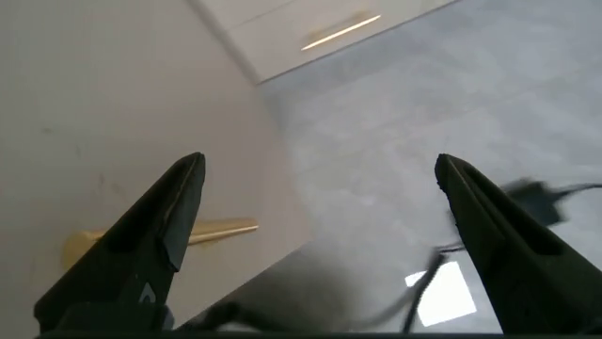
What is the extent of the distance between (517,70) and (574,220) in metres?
0.37

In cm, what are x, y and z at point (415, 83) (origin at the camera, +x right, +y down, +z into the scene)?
(28.8, -21.0, 77.3)

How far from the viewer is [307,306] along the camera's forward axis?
0.75 meters

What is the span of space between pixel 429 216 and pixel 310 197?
28.5 cm

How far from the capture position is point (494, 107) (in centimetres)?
74.2

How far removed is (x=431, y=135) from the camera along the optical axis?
0.76 m

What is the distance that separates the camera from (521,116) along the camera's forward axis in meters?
0.73

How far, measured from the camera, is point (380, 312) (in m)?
0.72

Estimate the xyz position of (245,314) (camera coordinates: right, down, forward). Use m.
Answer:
(-0.138, 0.369, 0.777)

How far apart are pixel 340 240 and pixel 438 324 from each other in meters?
0.29

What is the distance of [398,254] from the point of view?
2.385 feet

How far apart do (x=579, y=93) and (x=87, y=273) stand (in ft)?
3.10

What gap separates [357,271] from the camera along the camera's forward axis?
2.430 feet

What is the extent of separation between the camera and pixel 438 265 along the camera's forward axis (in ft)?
2.34

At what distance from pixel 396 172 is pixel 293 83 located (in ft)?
1.15

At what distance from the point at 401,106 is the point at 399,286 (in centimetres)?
43.3

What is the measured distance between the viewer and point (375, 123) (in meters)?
0.78

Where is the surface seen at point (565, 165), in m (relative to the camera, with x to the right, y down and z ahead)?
(0.603, -0.004, 0.699)
